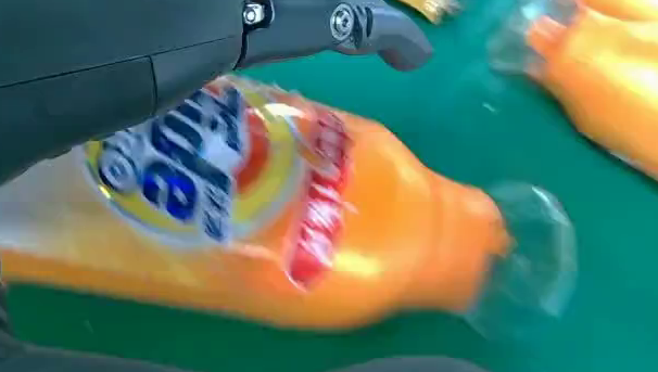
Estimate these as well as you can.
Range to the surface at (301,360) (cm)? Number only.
18.0
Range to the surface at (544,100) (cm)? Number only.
30.7
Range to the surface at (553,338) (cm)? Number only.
22.1
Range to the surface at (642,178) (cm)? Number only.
29.9
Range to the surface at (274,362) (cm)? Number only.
17.6
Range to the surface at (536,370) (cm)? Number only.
21.0
